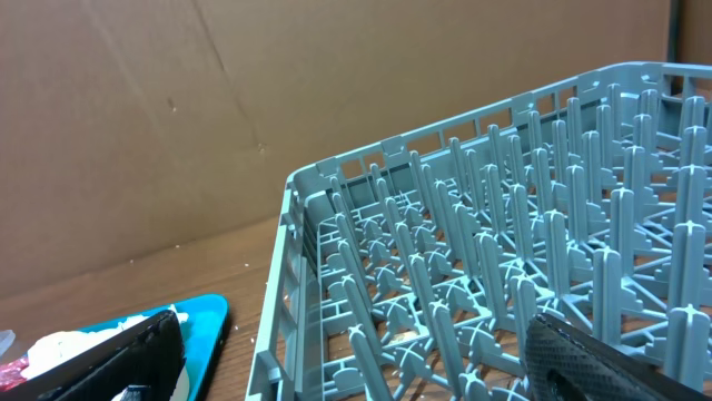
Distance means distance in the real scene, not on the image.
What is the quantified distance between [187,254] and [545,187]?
0.56 meters

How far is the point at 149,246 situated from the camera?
26.43 inches

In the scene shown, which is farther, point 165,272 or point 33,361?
point 165,272

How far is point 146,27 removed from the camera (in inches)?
20.08

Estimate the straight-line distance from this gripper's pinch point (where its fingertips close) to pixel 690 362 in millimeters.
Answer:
197

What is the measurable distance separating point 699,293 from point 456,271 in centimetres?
17.4

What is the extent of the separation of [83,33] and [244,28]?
9.00 inches

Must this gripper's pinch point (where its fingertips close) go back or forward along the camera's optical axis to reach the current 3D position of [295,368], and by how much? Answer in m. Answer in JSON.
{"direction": "forward", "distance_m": 0.149}

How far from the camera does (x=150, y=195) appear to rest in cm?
62.6

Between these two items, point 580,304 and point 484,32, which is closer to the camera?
point 580,304

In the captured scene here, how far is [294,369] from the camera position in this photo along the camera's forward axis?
9.48 inches

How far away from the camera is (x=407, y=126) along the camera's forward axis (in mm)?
587

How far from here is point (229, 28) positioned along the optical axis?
516 millimetres

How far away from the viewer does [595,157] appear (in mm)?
380

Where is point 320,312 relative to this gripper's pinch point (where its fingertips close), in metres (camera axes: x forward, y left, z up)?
(0.260, 0.031, -0.077)

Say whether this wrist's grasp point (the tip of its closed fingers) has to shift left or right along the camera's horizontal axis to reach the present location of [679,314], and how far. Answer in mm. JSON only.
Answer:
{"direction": "right", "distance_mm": 160}

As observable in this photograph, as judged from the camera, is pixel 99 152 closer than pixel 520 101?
No

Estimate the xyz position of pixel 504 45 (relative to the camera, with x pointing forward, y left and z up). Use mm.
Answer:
(538, -228, 231)

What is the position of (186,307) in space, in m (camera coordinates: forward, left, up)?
(0.448, 0.208, -0.136)

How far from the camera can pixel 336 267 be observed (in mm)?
424

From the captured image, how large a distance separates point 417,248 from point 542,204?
138 millimetres

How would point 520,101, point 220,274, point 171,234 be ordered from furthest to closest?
point 171,234 → point 220,274 → point 520,101

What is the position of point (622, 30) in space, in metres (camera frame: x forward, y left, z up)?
(0.534, -0.403, 0.252)

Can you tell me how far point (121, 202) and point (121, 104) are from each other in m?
0.18

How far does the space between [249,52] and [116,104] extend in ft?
0.74

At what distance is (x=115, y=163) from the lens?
0.60 m

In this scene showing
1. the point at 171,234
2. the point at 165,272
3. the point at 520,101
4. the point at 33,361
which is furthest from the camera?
the point at 171,234
